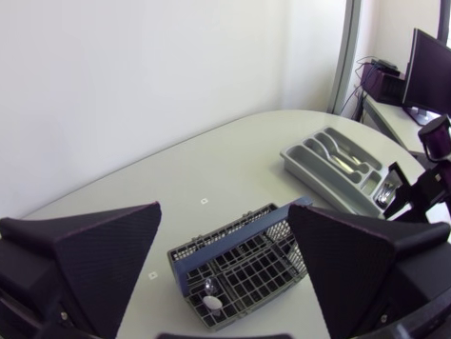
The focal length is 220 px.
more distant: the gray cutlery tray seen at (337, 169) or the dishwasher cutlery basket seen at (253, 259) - The gray cutlery tray.
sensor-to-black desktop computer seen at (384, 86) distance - 1.004m.
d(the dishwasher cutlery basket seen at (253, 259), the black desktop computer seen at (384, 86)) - 1.307m.
